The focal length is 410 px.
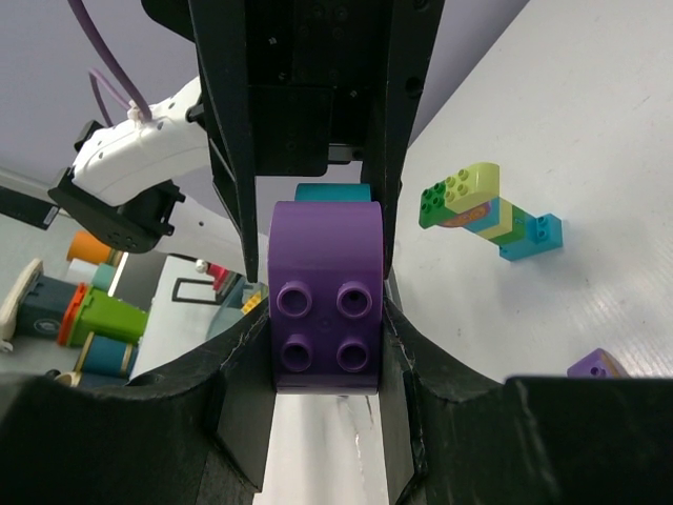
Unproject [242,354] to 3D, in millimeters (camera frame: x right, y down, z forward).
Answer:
(-22, 23, 90)

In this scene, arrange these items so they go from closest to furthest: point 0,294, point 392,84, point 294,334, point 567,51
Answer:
1. point 294,334
2. point 392,84
3. point 567,51
4. point 0,294

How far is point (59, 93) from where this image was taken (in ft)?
2.137

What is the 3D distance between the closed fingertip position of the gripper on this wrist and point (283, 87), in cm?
9.9

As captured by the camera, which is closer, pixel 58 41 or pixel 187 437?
pixel 187 437

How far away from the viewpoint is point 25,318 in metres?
2.102

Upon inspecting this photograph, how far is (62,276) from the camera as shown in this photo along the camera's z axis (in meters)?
2.355

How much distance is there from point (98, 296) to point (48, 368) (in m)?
0.431

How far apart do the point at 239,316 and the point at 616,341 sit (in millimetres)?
925

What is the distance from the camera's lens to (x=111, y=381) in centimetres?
213.4

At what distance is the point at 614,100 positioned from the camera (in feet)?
1.367

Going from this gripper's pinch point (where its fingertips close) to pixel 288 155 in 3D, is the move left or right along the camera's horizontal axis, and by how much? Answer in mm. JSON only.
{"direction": "left", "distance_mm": 22}

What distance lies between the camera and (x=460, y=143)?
0.623 metres

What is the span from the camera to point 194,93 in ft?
1.073

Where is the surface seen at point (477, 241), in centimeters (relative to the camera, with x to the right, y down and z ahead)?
(16.7, -1.1, 51.9)

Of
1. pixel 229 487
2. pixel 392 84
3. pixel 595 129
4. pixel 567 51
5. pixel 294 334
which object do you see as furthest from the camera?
pixel 567 51

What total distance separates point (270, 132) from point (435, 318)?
40.1 centimetres

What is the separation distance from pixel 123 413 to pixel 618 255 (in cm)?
41.1

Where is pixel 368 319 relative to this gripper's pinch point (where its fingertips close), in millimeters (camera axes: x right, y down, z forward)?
(12, 1, -32)

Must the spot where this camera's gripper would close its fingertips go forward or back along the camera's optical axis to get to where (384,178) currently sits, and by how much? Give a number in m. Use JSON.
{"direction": "forward", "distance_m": 0.022}

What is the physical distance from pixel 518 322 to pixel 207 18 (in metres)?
0.392

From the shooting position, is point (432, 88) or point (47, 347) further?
point (47, 347)

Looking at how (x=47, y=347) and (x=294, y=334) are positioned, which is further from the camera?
(x=47, y=347)

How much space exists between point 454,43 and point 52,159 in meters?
0.722

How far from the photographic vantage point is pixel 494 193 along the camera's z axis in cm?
35.2

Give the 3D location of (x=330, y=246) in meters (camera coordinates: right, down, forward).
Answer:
(-0.004, -0.001, 0.116)

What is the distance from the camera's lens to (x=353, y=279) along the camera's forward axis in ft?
0.378
